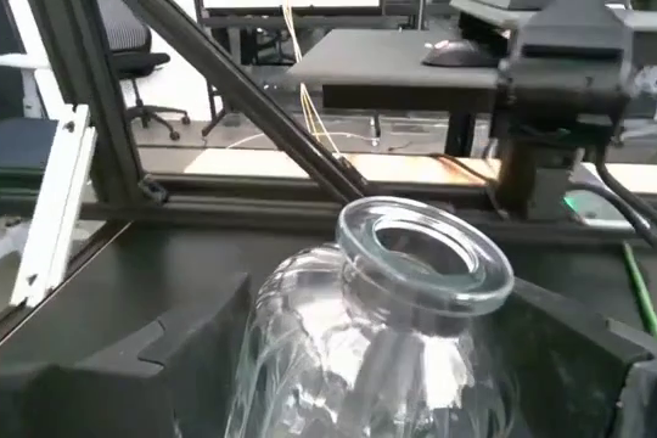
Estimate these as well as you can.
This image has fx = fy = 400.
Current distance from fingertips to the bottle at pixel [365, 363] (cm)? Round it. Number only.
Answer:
3
